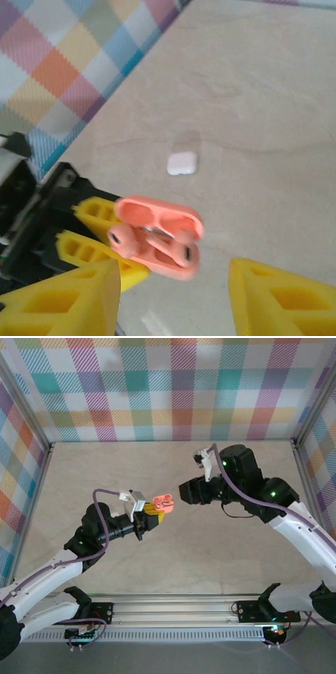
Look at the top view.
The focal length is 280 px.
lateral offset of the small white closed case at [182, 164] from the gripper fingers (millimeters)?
right by 21 mm
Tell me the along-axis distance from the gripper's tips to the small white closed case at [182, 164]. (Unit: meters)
0.392 m
